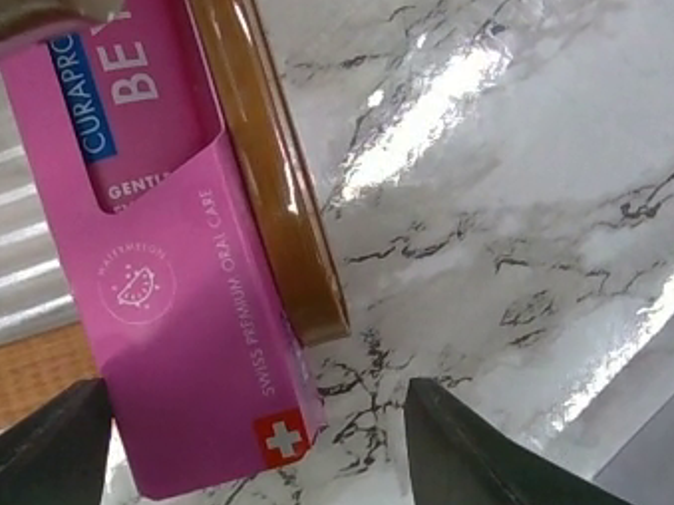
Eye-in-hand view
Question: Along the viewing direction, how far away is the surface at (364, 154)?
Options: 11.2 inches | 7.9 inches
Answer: 7.9 inches

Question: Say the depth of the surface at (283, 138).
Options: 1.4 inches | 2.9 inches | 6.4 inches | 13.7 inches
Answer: 6.4 inches

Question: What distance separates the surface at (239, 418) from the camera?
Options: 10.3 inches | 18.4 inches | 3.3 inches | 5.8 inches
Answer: 5.8 inches

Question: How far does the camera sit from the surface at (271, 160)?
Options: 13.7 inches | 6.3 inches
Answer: 6.3 inches

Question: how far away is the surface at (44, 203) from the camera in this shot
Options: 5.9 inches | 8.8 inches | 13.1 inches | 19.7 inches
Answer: 5.9 inches

